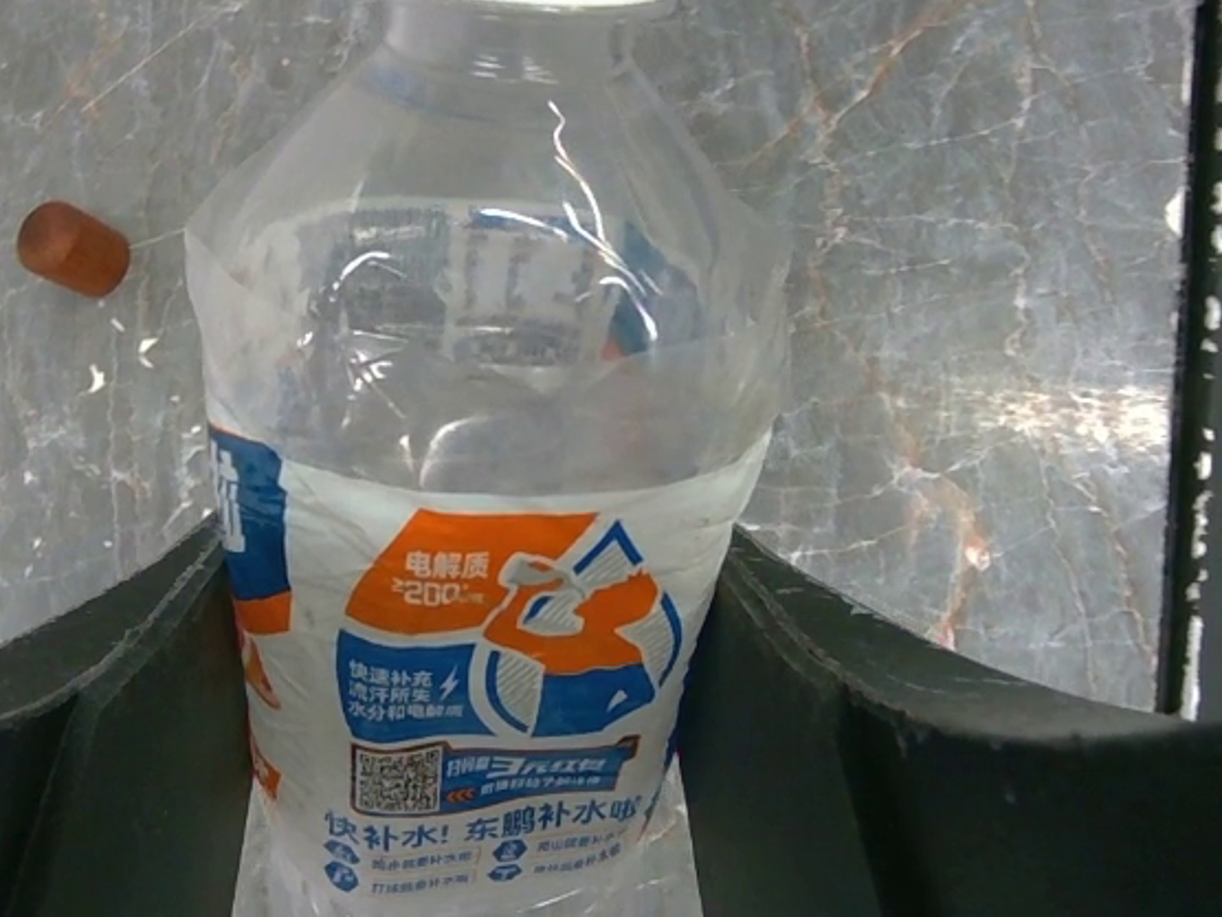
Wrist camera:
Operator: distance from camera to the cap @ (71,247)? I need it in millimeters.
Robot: 346 millimeters from the camera.
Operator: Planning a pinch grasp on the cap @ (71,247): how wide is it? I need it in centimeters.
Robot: 2.7 centimeters wide.
